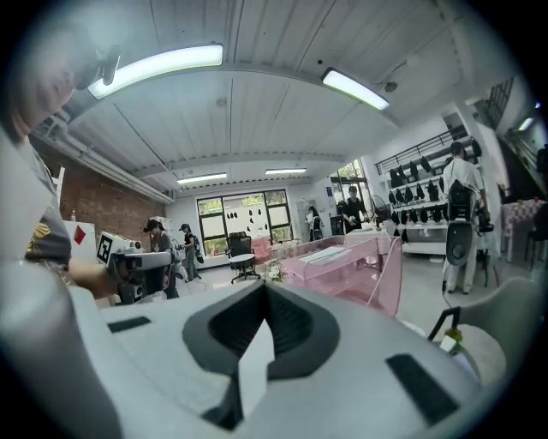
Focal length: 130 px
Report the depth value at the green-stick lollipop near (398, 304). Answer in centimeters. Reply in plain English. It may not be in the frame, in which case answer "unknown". unknown
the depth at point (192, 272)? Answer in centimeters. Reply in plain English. It's about 317 centimeters away.
